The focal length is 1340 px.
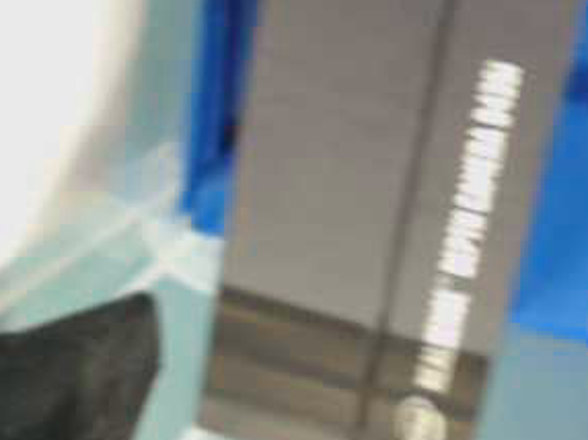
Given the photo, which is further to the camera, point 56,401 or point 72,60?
point 72,60

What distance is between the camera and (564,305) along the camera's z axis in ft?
1.04

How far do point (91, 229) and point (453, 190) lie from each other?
0.330 feet

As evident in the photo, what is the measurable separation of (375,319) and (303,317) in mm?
13

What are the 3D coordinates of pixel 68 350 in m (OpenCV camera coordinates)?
(-0.022, 0.013, 0.131)

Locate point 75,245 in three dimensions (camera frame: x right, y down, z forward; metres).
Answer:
(-0.047, 0.006, 0.290)

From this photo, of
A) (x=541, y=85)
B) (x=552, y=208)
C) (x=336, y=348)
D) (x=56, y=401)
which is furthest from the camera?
(x=552, y=208)

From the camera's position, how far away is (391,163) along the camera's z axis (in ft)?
0.74

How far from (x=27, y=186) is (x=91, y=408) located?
0.416ft

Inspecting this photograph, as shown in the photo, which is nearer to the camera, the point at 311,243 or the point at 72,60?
the point at 311,243

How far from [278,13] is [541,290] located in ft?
0.40

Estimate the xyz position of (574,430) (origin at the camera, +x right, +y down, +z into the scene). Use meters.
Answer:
(0.072, 0.054, 0.340)

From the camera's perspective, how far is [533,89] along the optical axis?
8.52 inches

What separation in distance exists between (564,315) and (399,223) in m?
0.10

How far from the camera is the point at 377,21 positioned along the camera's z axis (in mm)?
220

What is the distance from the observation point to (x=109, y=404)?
150 mm

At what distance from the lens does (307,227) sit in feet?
0.77

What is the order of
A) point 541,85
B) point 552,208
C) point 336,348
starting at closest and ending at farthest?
point 541,85, point 336,348, point 552,208

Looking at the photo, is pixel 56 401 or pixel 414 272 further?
pixel 414 272

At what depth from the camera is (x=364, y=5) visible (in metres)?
0.22

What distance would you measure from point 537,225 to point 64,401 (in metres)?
0.20

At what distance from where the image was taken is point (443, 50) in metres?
0.22

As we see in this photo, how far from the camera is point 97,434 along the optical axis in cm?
14.6
